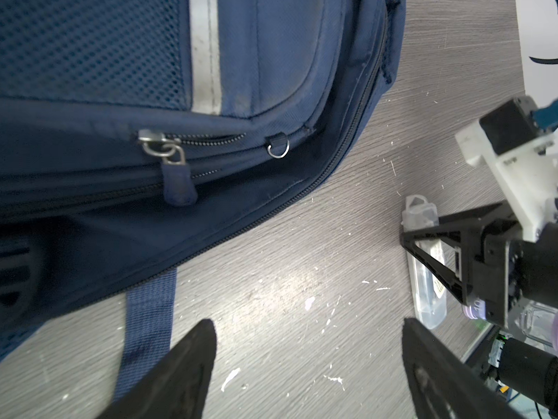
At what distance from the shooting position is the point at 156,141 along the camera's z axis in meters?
0.10

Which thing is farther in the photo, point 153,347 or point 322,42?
point 153,347

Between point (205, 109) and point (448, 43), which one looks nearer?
point (205, 109)

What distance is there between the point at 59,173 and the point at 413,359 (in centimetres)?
14.9

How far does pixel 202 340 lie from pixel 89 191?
0.08 m

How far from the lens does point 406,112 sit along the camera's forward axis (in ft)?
0.81

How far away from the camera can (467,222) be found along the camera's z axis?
0.536ft

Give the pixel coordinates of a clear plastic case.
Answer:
[421,218]

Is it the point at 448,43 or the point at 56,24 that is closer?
the point at 56,24

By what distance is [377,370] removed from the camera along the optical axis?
0.24m

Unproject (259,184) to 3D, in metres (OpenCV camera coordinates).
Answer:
(-0.010, -0.014, 0.136)

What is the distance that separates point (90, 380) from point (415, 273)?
0.917ft

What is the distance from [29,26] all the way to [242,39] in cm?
6.5

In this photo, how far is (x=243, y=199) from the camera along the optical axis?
131 mm

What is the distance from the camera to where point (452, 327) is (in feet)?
0.95

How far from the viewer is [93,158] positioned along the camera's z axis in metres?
0.10

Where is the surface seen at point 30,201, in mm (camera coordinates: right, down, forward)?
(-94, -3, 101)

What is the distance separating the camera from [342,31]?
0.14 m
